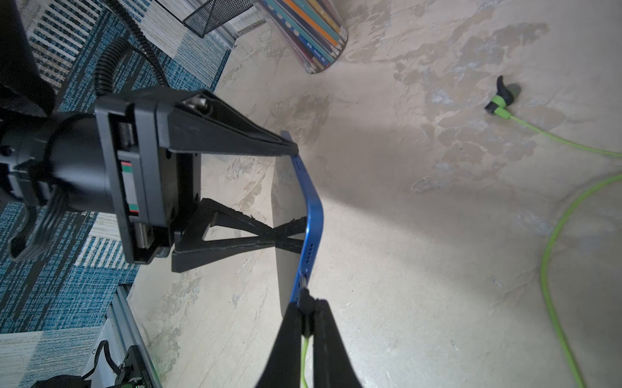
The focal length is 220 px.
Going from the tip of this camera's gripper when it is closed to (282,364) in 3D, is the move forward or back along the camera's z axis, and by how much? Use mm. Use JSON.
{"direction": "back", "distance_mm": 33}

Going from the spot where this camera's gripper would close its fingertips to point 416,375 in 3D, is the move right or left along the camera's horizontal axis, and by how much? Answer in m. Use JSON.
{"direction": "right", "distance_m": 0.086}

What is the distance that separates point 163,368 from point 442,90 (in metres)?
0.553

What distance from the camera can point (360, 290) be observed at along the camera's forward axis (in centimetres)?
21.7

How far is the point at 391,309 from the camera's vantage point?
0.196 metres

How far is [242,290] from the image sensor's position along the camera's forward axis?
1.026 ft

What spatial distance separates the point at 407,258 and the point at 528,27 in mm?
228

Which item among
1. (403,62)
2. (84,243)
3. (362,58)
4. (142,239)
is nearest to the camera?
(142,239)

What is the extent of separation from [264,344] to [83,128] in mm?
259

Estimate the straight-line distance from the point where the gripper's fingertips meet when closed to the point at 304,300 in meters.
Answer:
0.011

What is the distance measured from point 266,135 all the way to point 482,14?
0.864 feet

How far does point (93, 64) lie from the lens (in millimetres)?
485

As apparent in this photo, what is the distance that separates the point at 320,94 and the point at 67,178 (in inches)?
11.84

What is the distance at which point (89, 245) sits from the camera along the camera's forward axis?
533 millimetres

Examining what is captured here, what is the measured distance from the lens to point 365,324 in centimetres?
20.5

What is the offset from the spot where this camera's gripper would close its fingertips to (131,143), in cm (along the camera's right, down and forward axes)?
(-9.6, -7.6, 2.4)

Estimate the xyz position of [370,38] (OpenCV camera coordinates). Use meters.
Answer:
(0.090, -0.207, 0.315)

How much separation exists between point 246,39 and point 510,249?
0.670 meters

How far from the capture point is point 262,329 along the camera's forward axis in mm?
270

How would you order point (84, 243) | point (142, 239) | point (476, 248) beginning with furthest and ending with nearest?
point (84, 243)
point (476, 248)
point (142, 239)

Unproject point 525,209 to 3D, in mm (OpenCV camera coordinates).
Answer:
(165, 12, 165)

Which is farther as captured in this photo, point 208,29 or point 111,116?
point 208,29

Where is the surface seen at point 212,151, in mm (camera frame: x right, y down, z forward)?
(-56, -22, 128)

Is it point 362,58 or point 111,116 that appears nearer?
point 111,116

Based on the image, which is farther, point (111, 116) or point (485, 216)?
point (485, 216)

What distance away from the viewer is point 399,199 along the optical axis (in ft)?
0.729

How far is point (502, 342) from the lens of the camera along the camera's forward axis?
151 millimetres
